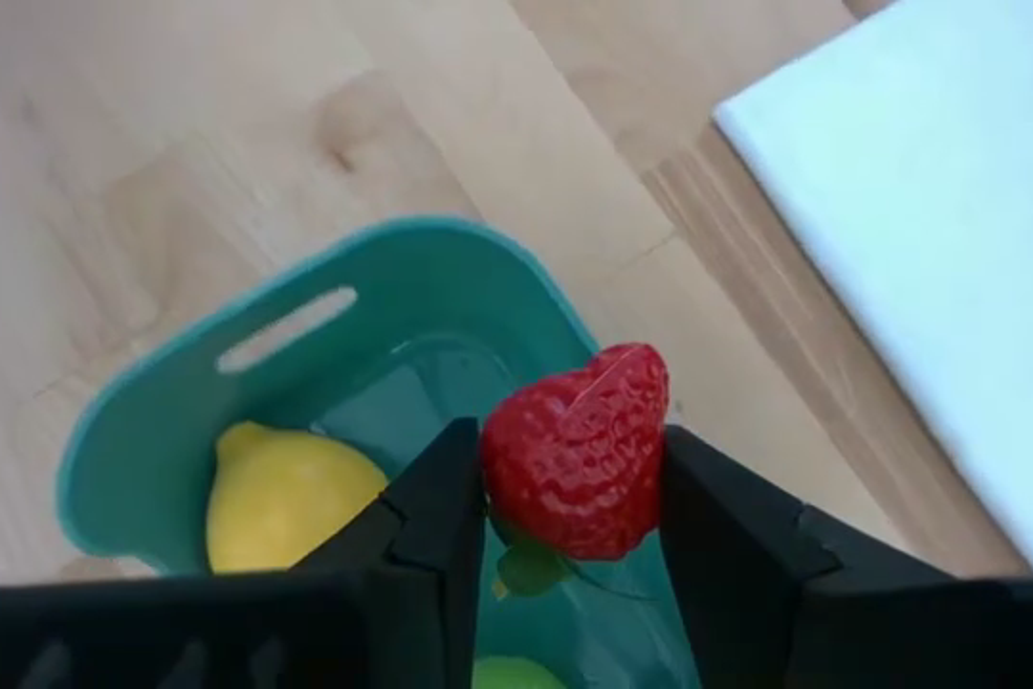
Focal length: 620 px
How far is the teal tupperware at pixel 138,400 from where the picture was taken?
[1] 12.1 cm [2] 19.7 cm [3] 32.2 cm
1
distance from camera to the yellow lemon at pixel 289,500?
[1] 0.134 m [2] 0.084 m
1
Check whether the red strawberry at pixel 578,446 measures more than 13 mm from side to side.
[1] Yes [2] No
1
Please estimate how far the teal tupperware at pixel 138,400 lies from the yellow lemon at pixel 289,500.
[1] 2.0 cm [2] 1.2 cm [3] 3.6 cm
3
